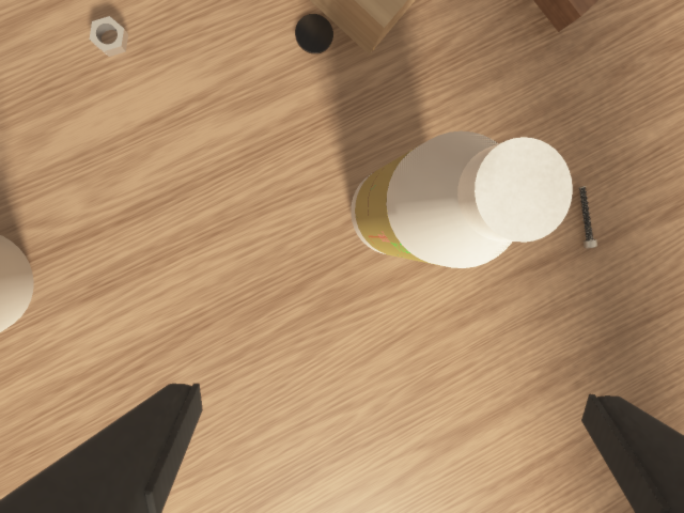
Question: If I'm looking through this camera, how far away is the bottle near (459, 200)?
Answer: 0.15 m

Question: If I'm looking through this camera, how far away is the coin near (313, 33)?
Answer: 0.28 m

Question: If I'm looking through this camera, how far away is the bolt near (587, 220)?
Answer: 0.31 m

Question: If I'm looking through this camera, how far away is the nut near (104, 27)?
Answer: 0.26 m

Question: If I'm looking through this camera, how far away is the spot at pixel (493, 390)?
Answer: 0.31 m

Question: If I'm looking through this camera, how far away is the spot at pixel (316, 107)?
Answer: 0.28 m

